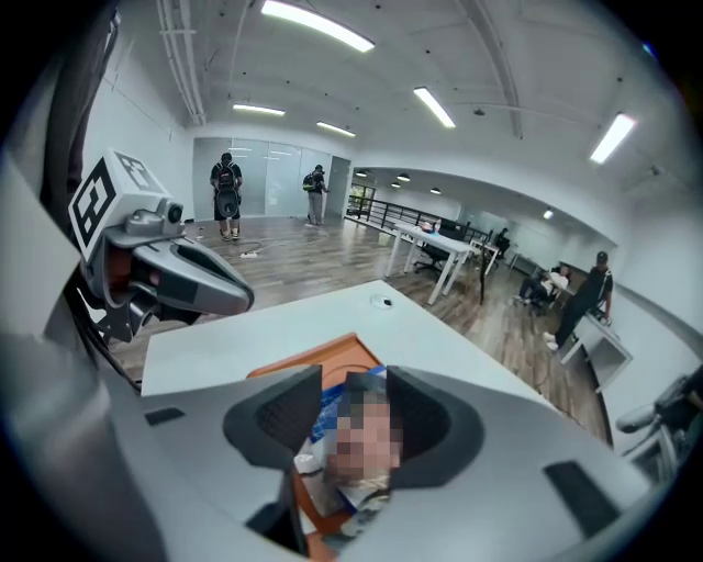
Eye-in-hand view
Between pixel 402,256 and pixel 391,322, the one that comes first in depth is pixel 391,322.
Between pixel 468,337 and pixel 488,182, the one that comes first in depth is pixel 468,337.
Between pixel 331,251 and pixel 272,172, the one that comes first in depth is pixel 331,251.
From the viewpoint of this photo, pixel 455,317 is 176 cm away.
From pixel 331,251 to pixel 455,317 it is 216 cm.
